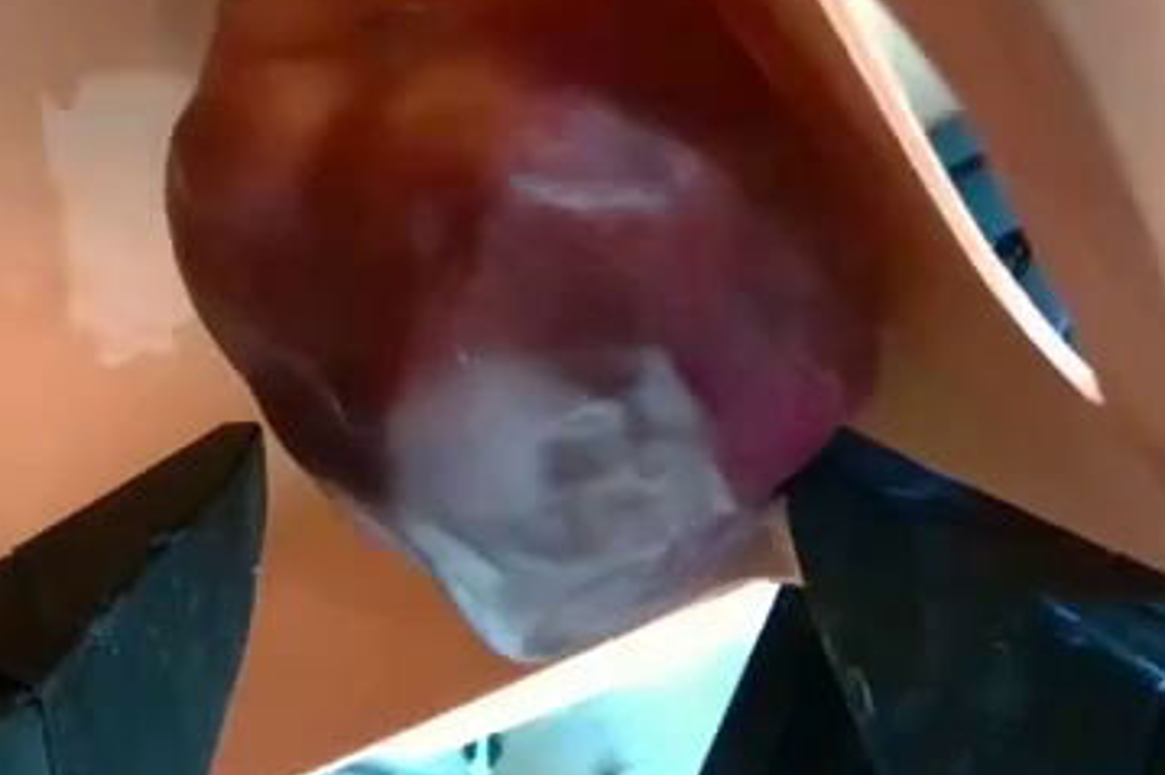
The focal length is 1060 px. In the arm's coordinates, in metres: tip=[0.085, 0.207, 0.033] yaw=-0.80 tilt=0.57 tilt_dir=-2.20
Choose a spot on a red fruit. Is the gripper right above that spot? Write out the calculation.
Red fruit: pixel (540, 332)
Where the gripper would land: (553, 480)
Error right in the picture ≈ -0.003 m
Error up in the picture ≈ 0.027 m
Picture right, in the arm's axes = (cos(yaw), sin(yaw)) = (cos(-0.80), sin(-0.80)) = (0.697, -0.717)
Picture up, in the arm's axes = (-sin(yaw), cos(yaw)) = (0.717, 0.697)
Move = error right * picture right + error up * picture up = -0.003 * (0.697, -0.717) + 0.027 * (0.717, 0.697) = (0.017, 0.021) m
Target = tip + move = (0.085, 0.207) + (0.017, 0.021) = (0.102, 0.228) m
Distance to move = sqrt(0.017^2 + 0.021^2) = 0.027 m
Lined up (within 0.02 m)? 0.027 >= 0.02, so no
